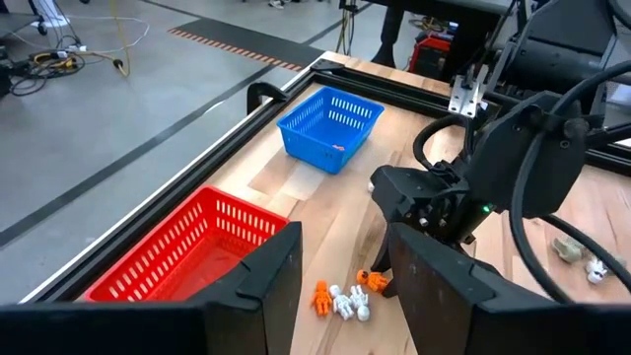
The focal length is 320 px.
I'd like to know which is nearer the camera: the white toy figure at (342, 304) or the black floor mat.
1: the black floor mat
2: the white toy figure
2

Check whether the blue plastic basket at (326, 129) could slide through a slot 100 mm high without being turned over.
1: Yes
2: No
1

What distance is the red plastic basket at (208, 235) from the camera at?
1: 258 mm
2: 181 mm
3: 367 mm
3

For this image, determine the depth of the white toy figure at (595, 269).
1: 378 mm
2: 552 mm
1

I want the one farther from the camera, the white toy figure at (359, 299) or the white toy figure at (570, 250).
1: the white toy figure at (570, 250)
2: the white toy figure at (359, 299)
1

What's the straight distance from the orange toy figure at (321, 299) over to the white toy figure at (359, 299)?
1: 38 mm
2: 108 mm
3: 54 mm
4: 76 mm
1

